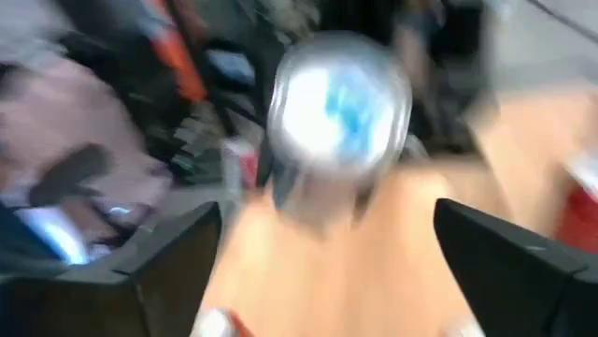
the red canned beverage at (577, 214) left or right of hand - Right
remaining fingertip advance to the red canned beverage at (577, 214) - 13.6 centimeters
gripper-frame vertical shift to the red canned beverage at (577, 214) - Down 7.3 centimeters
